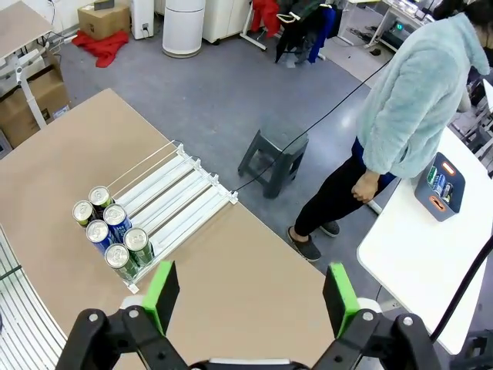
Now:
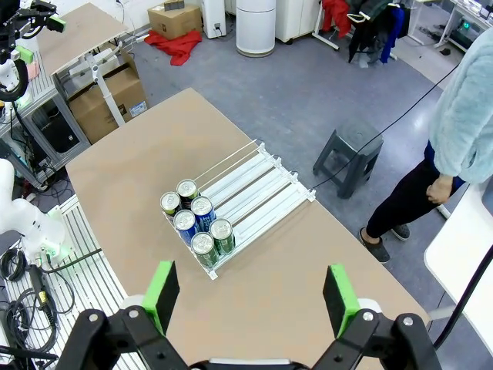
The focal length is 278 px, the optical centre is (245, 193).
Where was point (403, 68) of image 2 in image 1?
[331, 68]
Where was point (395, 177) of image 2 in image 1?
[322, 175]
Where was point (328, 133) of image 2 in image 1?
[252, 133]
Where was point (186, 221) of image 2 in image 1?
[98, 232]
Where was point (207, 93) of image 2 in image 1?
[130, 95]
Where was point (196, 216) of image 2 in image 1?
[110, 227]
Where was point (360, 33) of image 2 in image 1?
[288, 33]
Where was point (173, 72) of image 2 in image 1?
[98, 74]
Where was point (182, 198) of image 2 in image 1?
[95, 207]
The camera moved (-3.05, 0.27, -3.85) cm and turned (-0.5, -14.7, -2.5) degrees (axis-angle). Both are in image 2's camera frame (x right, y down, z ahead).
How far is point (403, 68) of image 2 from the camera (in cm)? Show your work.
Match in image 1: (331, 68)
Lens distortion: too large to triangulate
Depth by eye ≈ 259.2 cm
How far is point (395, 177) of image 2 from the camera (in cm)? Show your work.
Match in image 1: (322, 175)
Lens distortion: too large to triangulate
Depth by eye ≈ 189.4 cm
